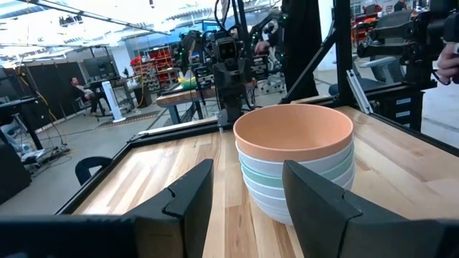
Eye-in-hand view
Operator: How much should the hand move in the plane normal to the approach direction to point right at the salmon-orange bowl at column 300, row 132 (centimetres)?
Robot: Right 9.7 centimetres; down 7.1 centimetres.
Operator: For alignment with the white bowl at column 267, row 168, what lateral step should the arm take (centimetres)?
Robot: Right 3.0 centimetres.
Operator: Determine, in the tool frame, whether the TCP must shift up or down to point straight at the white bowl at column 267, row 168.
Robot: Down.
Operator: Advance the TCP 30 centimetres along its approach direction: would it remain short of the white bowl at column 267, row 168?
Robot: No.
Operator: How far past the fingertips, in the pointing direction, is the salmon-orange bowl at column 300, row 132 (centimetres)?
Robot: 24.4 centimetres.
